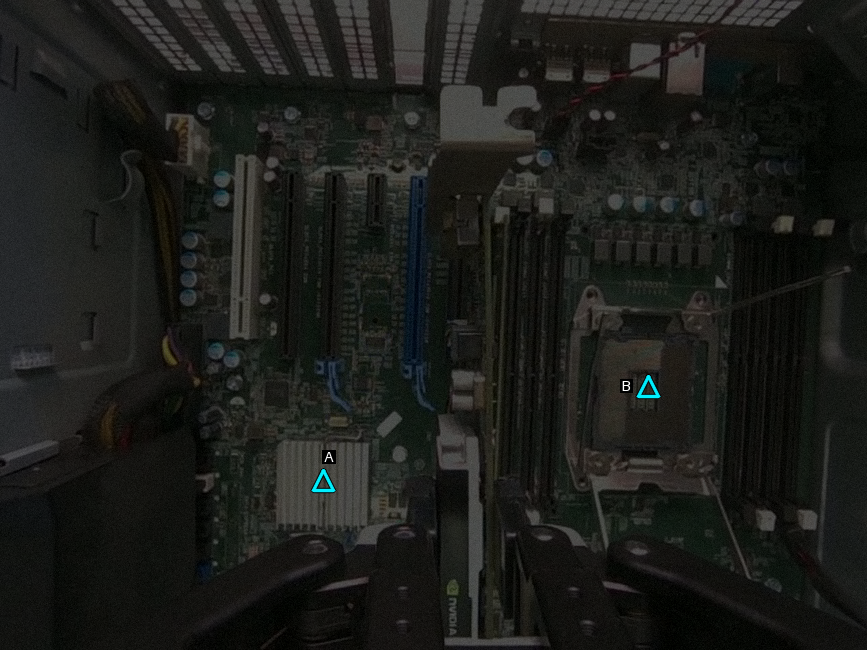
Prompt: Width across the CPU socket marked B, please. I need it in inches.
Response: About 3.0 in.

